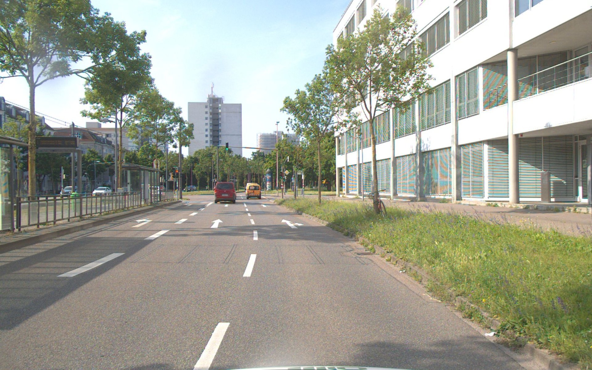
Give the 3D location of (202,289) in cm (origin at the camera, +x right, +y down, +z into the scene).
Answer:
(-149, 154, 752)

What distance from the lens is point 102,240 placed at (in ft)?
45.6

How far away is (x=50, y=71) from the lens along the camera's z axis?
14.5 metres

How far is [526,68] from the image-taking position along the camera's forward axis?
25.8 meters

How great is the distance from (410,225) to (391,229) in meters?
0.77

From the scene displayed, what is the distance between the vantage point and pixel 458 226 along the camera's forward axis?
12.5 m

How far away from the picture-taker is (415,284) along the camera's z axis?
26.2 feet

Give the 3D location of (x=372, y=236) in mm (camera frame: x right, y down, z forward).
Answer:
(1893, 1391, 13249)

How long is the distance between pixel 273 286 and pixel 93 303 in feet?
8.47

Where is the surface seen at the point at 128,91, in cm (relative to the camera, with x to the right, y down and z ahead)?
(-637, -318, 1840)

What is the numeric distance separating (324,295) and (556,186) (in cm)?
1866

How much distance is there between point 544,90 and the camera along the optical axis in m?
22.3

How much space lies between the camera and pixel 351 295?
7.16 m

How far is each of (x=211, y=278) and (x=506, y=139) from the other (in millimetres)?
18930

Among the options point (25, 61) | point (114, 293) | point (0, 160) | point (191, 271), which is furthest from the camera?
point (25, 61)

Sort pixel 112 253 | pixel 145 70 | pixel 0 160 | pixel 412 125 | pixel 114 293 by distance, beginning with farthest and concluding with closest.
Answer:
pixel 412 125 → pixel 145 70 → pixel 0 160 → pixel 112 253 → pixel 114 293

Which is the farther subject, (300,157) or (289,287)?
(300,157)

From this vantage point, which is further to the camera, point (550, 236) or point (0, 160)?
point (0, 160)

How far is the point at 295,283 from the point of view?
795 cm

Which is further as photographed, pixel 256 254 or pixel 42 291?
pixel 256 254

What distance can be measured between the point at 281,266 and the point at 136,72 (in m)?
12.0

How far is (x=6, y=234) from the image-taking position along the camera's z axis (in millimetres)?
13240

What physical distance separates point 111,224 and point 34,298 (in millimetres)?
13136
